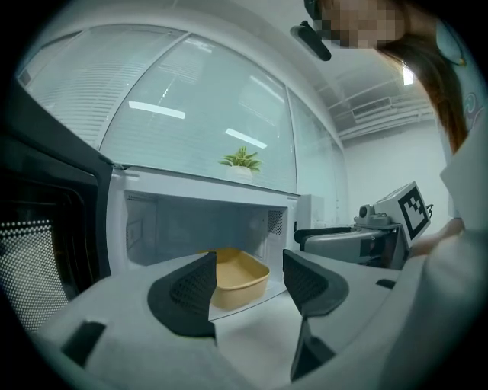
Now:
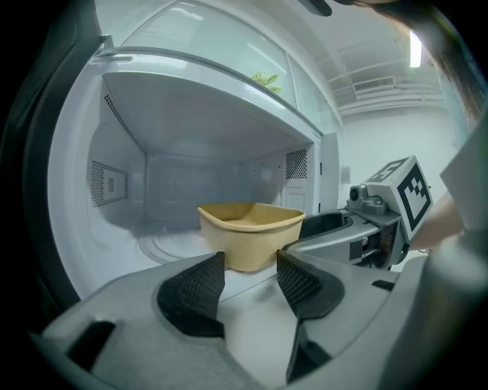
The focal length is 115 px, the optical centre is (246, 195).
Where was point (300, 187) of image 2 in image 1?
[277, 242]
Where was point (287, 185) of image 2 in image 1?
[268, 237]
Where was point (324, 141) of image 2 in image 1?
[300, 201]
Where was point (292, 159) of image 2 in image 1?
[272, 217]
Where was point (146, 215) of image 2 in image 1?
[155, 249]
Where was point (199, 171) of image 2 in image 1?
[200, 214]
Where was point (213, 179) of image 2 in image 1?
[212, 220]
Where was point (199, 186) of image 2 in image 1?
[200, 226]
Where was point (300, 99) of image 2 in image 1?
[298, 132]
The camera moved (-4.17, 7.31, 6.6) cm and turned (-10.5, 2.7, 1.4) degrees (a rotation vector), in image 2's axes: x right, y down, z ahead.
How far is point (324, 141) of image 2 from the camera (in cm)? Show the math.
Match in image 1: (300, 201)
Lens distortion: too large to triangulate
Depth by eye ≈ 19.2 cm
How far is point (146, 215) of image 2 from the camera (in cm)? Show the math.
Match in image 1: (155, 249)
Lens distortion: too large to triangulate
Depth by eye ≈ 23.3 cm
